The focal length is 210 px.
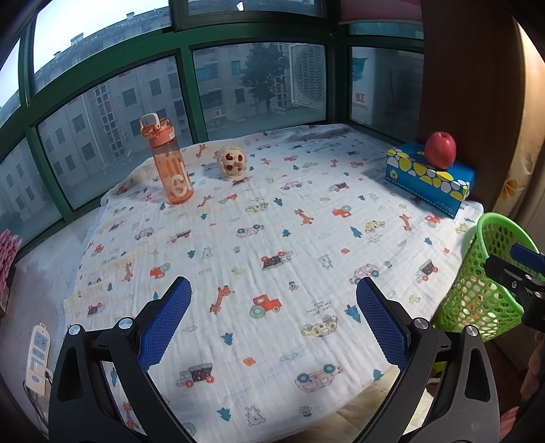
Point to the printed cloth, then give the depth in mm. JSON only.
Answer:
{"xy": [266, 238], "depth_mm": 381}

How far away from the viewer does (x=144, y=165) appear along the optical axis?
59.9 cm

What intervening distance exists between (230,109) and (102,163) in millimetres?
506

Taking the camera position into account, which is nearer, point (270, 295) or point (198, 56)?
point (270, 295)

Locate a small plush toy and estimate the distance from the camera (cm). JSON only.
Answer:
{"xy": [232, 163], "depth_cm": 52.8}

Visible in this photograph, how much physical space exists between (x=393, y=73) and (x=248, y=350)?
1.333 m

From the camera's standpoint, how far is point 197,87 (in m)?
0.556

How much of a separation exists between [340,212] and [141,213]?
495 mm

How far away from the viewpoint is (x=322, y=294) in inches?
11.13

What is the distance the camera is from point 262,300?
11.29 inches

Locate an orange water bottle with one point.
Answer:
(170,160)

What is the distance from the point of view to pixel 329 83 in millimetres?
767

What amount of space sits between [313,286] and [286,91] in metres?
0.749

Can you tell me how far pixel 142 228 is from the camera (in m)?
0.435

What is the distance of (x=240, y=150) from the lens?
1.787ft

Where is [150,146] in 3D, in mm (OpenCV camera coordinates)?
(-280, -168, 396)

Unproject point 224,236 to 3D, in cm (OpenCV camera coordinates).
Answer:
(-9.5, 3.1, 39.4)

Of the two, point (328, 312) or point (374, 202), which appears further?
point (374, 202)

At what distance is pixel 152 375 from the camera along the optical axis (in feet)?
0.631

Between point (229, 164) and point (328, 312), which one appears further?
point (229, 164)
